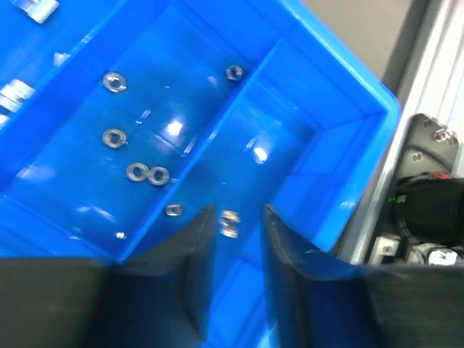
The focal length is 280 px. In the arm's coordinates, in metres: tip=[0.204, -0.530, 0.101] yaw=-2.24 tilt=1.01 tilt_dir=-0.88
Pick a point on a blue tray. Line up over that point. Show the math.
Blue tray: at (293, 137)
Going straight down, the gripper lands at: (207, 208)
Gap right in the picture: about 0.077 m
Gap up in the picture: about 0.062 m
Picture right, in the arm's axes = (cos(yaw), sin(yaw)) = (cos(-2.24), sin(-2.24)) = (-0.620, -0.784)
Picture up, in the arm's axes = (-sin(yaw), cos(yaw)) = (0.784, -0.620)
Move = gap right * picture right + gap up * picture up = 0.077 * (-0.620, -0.784) + 0.062 * (0.784, -0.620) = (0.001, -0.099) m
Goal = tip + move = (0.204, -0.530) + (0.001, -0.099) = (0.205, -0.629) m
Length of the move = sqrt(0.001^2 + (-0.099)^2) = 0.099 m
Already lined up (within 0.02 m)? 0.099 >= 0.02, so no
